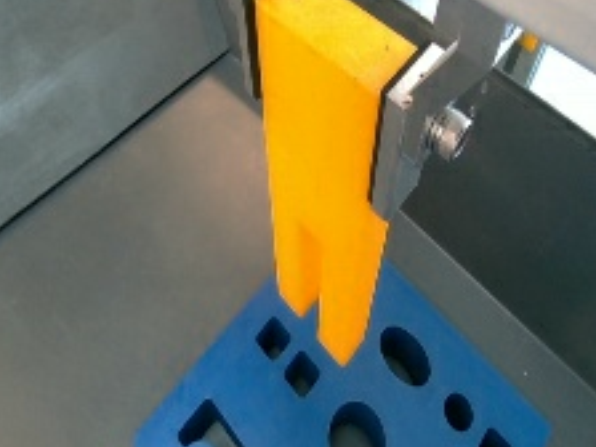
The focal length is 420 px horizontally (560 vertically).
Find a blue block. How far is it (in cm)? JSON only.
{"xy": [448, 437], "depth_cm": 31.3}
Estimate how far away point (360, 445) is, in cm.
35.4
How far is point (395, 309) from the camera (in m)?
0.36
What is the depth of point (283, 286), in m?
0.24
